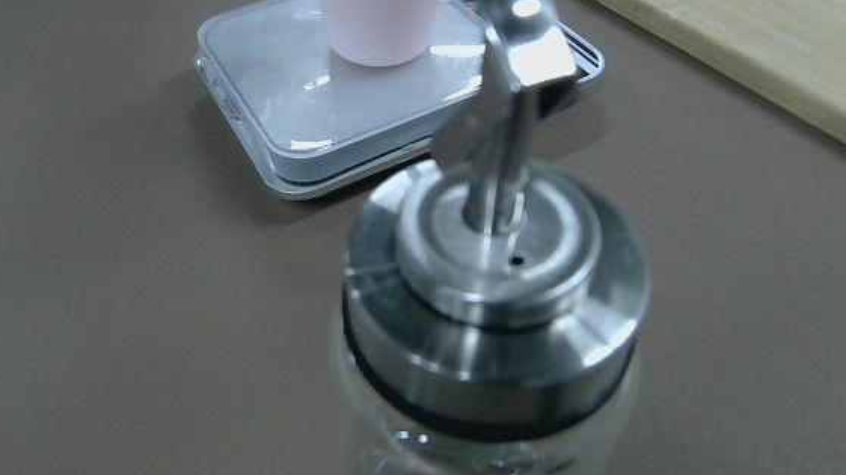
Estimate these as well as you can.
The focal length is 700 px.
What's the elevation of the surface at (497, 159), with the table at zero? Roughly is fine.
about 186 millimetres
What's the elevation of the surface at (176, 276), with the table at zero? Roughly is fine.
about 0 millimetres
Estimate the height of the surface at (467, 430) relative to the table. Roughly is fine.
about 147 millimetres
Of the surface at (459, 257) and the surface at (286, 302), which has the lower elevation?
the surface at (286, 302)
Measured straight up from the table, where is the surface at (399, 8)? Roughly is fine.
about 78 millimetres
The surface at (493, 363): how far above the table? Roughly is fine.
about 161 millimetres
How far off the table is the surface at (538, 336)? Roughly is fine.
about 162 millimetres
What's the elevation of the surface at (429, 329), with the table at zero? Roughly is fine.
about 162 millimetres
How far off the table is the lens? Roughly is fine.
about 257 millimetres
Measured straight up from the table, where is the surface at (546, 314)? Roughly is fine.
about 164 millimetres
